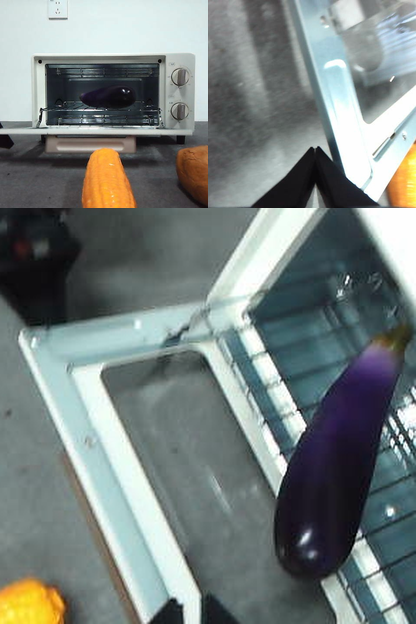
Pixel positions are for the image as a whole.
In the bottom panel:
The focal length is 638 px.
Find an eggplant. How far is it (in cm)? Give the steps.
Pixel: (337, 458)
Edge pixels: (300, 437), (377, 458)
Span in the image = sqrt((377 - 300)^2 + (458 - 437)^2) = 80 px
Actual span: about 4.8 cm
Distance from the camera = focal length * actual span / span in the image = 638 * 4.8 / 80 = 38.3 cm
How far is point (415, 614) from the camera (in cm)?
41.4
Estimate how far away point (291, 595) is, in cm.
46.7
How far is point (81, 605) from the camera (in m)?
0.414
